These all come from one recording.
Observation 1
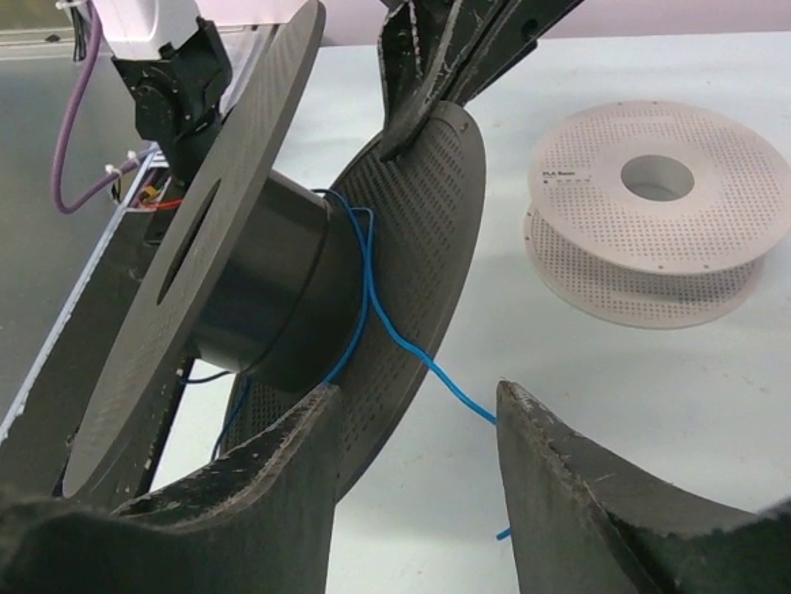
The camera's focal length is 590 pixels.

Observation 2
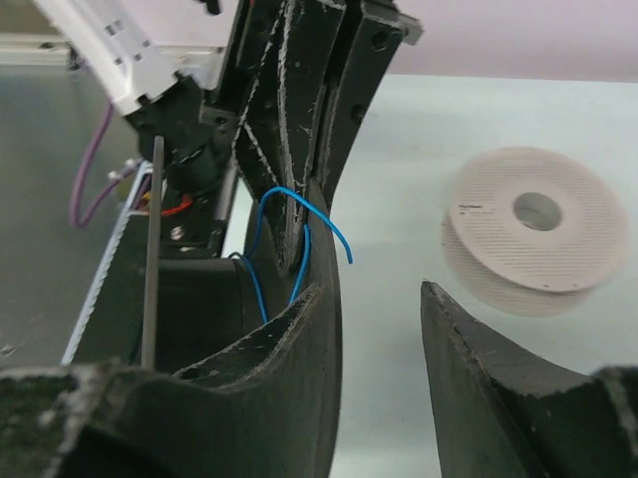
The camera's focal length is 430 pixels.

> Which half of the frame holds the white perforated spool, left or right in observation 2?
right
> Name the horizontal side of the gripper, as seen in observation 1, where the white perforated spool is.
right
